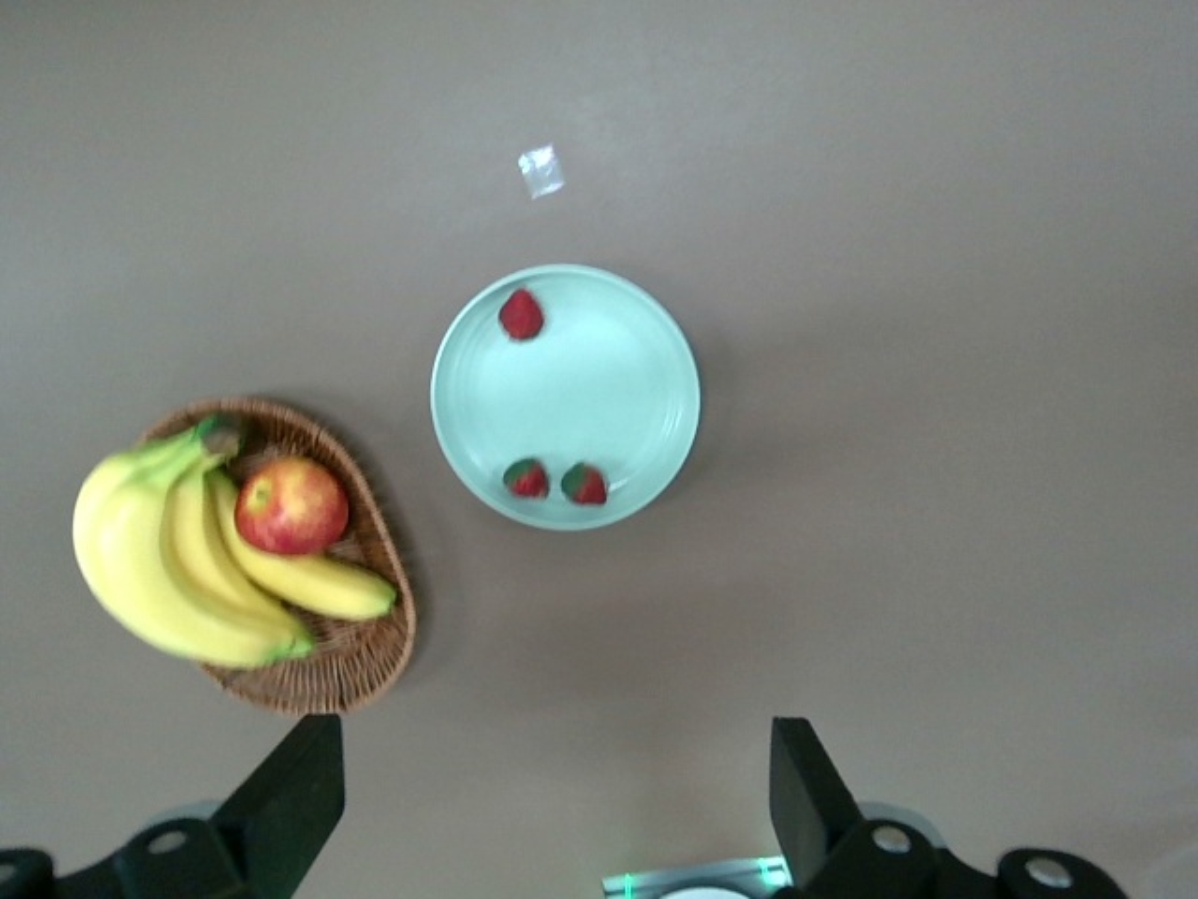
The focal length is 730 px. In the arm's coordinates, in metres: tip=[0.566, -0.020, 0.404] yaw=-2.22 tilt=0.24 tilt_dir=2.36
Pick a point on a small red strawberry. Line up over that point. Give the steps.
Small red strawberry: pixel (521, 317)
Going straight down, the gripper lands at: (607, 369)
Offset right in the image ≈ -0.060 m
Offset up in the image ≈ 0.042 m
Image right, in the arm's axes = (cos(yaw), sin(yaw)) = (cos(-2.22), sin(-2.22)) = (-0.605, -0.797)
Image up, in the arm's axes = (-sin(yaw), cos(yaw)) = (0.797, -0.605)
Move = offset right * image right + offset up * image up = -0.060 * (-0.605, -0.797) + 0.042 * (0.797, -0.605) = (0.070, 0.022) m
Goal = tip + move = (0.566, -0.020) + (0.070, 0.022) = (0.636, 0.002) m
Distance to move = sqrt(0.070^2 + 0.022^2) = 0.073 m
Lined up to begin with (within 0.02 m)? 0.073 >= 0.02, so no
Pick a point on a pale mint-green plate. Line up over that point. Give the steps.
Pale mint-green plate: pixel (601, 392)
Going straight down, the gripper lands at: (607, 369)
Offset right in the image ≈ -0.004 m
Offset up in the image ≈ -0.018 m
Image right, in the arm's axes = (cos(yaw), sin(yaw)) = (cos(-2.22), sin(-2.22)) = (-0.605, -0.797)
Image up, in the arm's axes = (-sin(yaw), cos(yaw)) = (0.797, -0.605)
Move = offset right * image right + offset up * image up = -0.004 * (-0.605, -0.797) + (-0.018) * (0.797, -0.605) = (-0.012, 0.014) m
Goal = tip + move = (0.566, -0.020) + (-0.012, 0.014) = (0.554, -0.006) m
Distance to move = sqrt((-0.012)^2 + 0.014^2) = 0.018 m
Lined up to begin with (within 0.02 m)? 0.018 < 0.02, so yes
